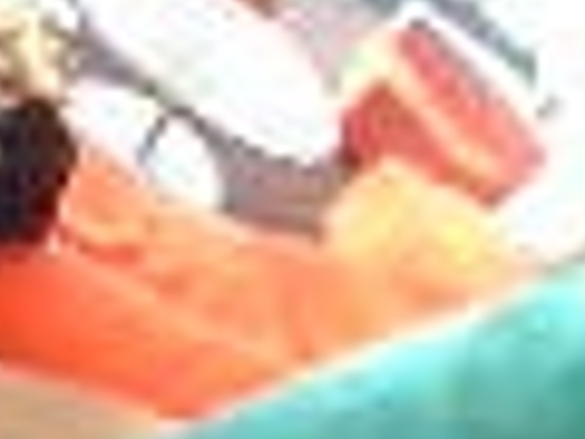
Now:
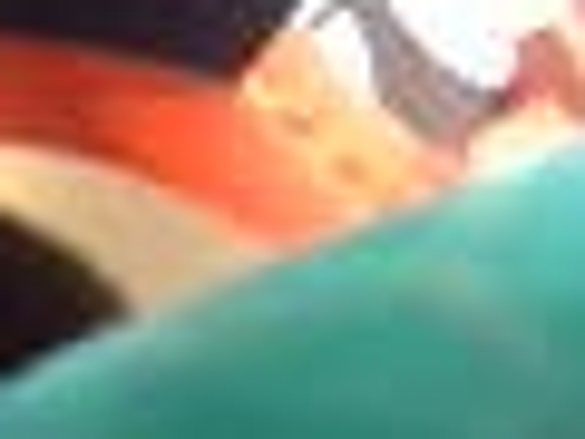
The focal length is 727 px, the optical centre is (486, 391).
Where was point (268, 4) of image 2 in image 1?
[48, 172]
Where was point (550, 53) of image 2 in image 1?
[387, 108]
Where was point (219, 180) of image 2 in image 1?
[59, 338]
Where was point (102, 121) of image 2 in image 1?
out of view
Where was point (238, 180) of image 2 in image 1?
[76, 332]
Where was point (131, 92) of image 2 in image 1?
out of view
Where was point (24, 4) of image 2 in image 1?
out of view
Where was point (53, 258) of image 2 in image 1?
out of view
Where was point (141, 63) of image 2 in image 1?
out of view
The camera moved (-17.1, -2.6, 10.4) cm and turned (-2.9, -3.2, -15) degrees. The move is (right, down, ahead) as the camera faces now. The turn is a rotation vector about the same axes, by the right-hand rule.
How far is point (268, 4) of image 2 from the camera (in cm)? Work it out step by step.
In image 1: (48, 172)
Lens distortion: too large to triangulate
Depth ~ 70.1 cm
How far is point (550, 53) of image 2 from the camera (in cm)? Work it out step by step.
In image 1: (387, 108)
Lens distortion: too large to triangulate
Depth ~ 310.3 cm
